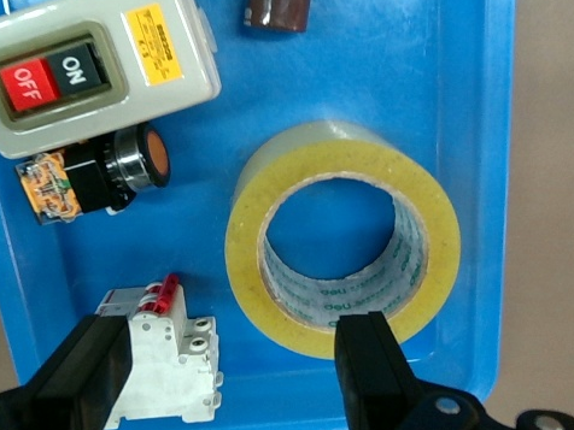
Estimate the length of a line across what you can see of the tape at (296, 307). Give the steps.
Actual size ~ 10.8 cm
Opposite edges: (271, 338), (401, 154)
Size in the image = sqrt((401 - 271)**2 + (338 - 154)**2) = 225 px
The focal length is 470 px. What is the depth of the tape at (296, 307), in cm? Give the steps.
Depth = focal length * actual size / size in the image = 470 * 10.8 / 225 = 22.6 cm
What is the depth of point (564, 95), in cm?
24.7
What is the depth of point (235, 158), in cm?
25.3
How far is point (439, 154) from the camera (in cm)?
25.2
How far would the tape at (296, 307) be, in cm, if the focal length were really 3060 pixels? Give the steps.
Depth = focal length * actual size / size in the image = 3060 * 10.8 / 225 = 146.9 cm
